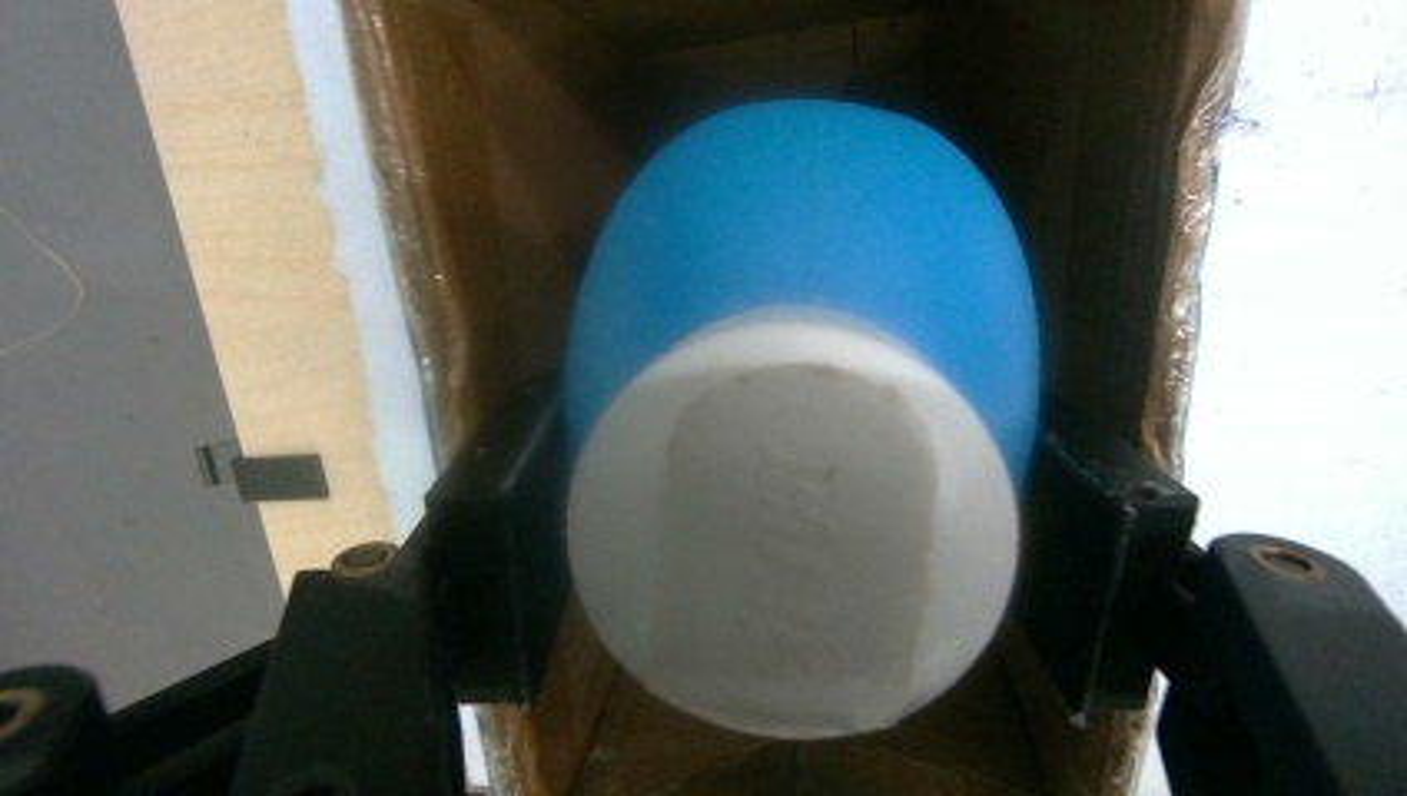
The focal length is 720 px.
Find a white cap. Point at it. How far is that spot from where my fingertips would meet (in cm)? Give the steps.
Where the fingertips would meet: at (765, 446), depth: about 11.4 cm
White cap: at (794, 505), depth: about 6.7 cm
Forward = object depth - fingertip depth = 6.7 - 11.4 = -4.7 cm
Right of the fingertips: about -0.1 cm
Down from the fingertips: about 0.3 cm
Total distance = sqrt(forward^2 + right^2 + down^2) = sqrt((-4.7)^2 + (-0.1)^2 + 0.3^2) = 4.7 cm
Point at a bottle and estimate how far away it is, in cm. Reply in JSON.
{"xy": [804, 356], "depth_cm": 6.4}
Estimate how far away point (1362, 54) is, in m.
0.210
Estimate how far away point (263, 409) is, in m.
0.322
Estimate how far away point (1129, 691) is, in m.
0.077
